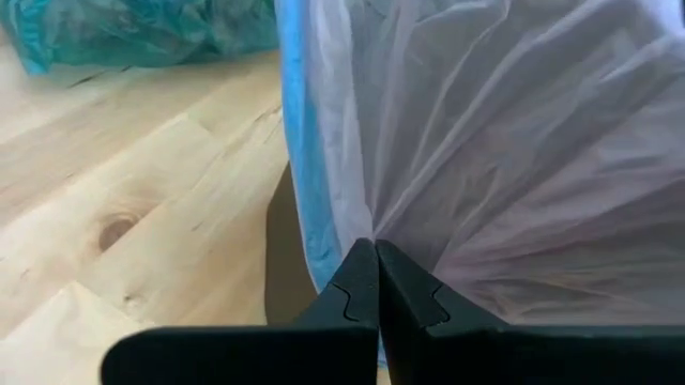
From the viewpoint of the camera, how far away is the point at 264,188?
0.287 m

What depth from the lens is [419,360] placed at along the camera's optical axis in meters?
0.061

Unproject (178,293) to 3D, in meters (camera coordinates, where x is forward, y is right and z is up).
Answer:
(0.212, -0.103, -0.060)

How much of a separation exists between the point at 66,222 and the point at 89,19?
14.0 centimetres

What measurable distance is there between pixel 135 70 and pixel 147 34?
37mm

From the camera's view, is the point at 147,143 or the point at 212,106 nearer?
the point at 147,143

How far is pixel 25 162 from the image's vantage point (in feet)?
0.672

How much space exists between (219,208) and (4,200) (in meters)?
0.117

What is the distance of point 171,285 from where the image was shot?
0.213 meters

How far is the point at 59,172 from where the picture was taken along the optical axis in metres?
0.212

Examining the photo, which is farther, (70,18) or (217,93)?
(217,93)

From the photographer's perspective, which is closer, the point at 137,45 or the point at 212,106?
the point at 137,45

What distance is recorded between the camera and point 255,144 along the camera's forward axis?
305 millimetres

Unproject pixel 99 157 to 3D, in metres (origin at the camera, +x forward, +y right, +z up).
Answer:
(0.228, -0.164, 0.025)

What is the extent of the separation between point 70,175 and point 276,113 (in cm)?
17.7

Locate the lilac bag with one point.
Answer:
(514,139)

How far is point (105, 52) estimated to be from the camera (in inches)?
9.62

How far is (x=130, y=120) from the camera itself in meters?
0.255
